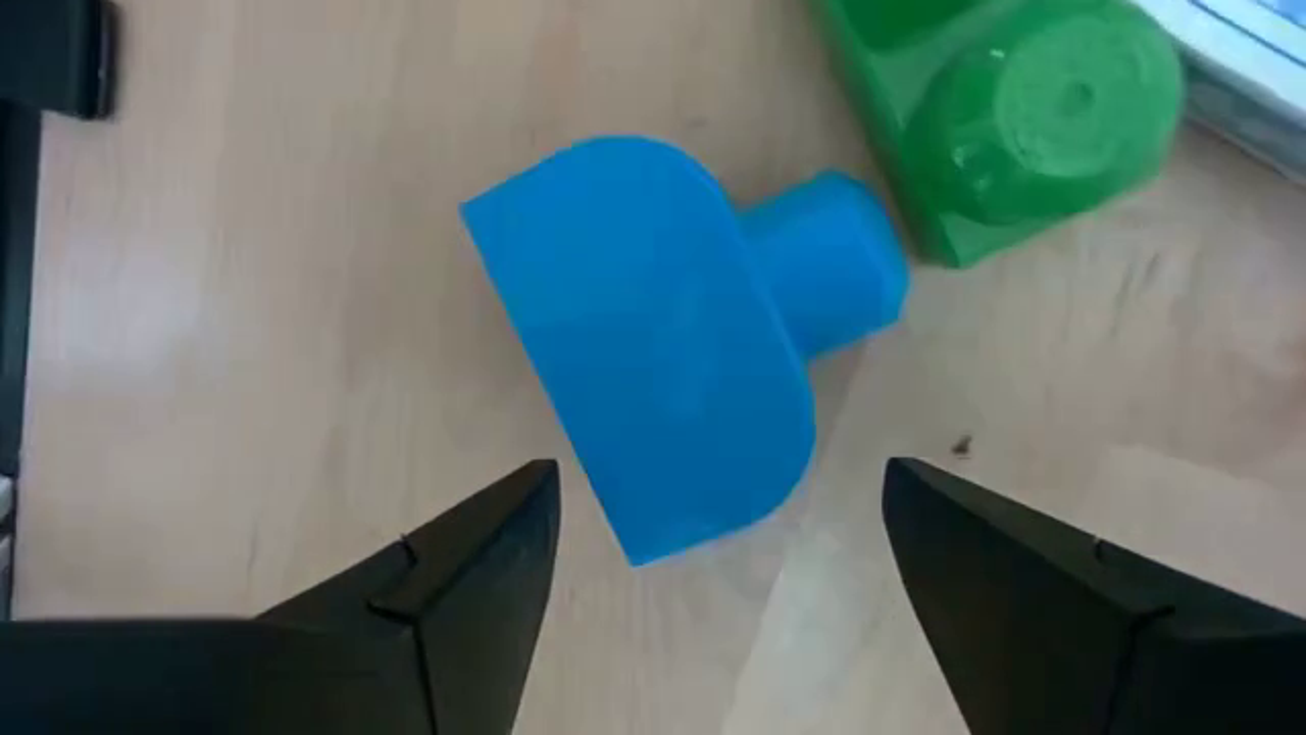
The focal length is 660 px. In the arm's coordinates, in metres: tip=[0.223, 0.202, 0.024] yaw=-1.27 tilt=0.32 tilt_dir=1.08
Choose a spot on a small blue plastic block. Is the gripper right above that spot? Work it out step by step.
Small blue plastic block: at (643, 337)
Spot straight below the gripper: (719, 484)
Error right in the picture ~ -0.010 m
Error up in the picture ~ 0.025 m
Picture right, in the arm's axes = (cos(yaw), sin(yaw)) = (cos(-1.27), sin(-1.27)) = (0.296, -0.955)
Picture up, in the arm's axes = (-sin(yaw), cos(yaw)) = (0.955, 0.296)
Move = error right * picture right + error up * picture up = -0.010 * (0.296, -0.955) + 0.025 * (0.955, 0.296) = (0.021, 0.017) m
Goal = tip + move = (0.223, 0.202) + (0.021, 0.017) = (0.244, 0.219) m
Length of the move = sqrt(0.021**2 + 0.017**2) = 0.027 m
Lined up (within 0.02 m)? 0.027 >= 0.02, so no
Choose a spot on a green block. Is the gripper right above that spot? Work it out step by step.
Green block: at (1009, 113)
Spot straight below the gripper: (719, 484)
Error right in the picture ~ 0.037 m
Error up in the picture ~ 0.055 m
Picture right, in the arm's axes = (cos(yaw), sin(yaw)) = (cos(-1.27), sin(-1.27)) = (0.296, -0.955)
Picture up, in the arm's axes = (-sin(yaw), cos(yaw)) = (0.955, 0.296)
Move = error right * picture right + error up * picture up = 0.037 * (0.296, -0.955) + 0.055 * (0.955, 0.296) = (0.063, -0.019) m
Goal = tip + move = (0.223, 0.202) + (0.063, -0.019) = (0.286, 0.183) m
Length of the move = sqrt(0.063**2 + (-0.019)**2) = 0.066 m
Lined up (within 0.02 m)? 0.066 >= 0.02, so no
